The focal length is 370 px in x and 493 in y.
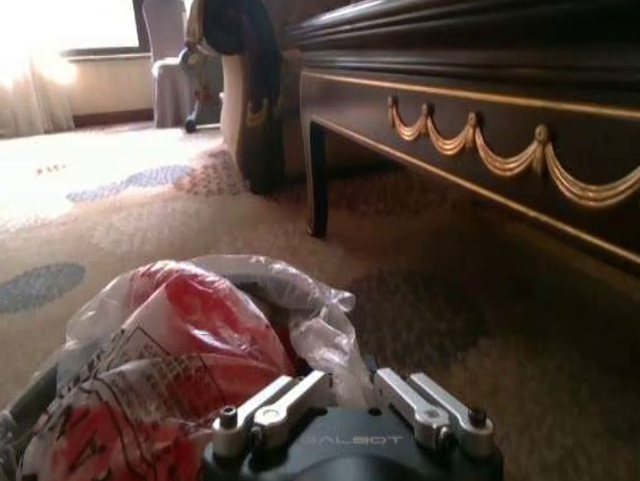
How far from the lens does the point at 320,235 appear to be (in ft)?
3.937

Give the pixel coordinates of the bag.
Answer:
[317, 308]

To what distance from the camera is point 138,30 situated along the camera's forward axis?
11.618ft

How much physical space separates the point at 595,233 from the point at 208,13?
52.24 inches

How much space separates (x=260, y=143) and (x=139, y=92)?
267.2 cm

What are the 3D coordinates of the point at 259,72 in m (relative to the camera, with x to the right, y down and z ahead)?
(-0.236, -0.485, 1.429)

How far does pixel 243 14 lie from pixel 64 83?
2.883 m

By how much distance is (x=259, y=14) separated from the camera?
1.383 m

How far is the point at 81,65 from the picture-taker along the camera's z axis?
11.096ft

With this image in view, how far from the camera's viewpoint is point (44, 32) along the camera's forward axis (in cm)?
320.7

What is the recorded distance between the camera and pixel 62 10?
3.302 metres

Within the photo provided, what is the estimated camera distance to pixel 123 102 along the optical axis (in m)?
3.556

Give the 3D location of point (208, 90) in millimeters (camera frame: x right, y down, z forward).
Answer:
(-889, -896, 2959)

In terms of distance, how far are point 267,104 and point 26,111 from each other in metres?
2.996

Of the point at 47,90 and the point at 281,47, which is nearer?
the point at 281,47

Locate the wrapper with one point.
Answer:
[187,347]

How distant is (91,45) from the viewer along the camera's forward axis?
3.446m

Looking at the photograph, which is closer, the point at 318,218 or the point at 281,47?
the point at 318,218

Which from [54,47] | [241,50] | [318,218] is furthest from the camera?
[54,47]
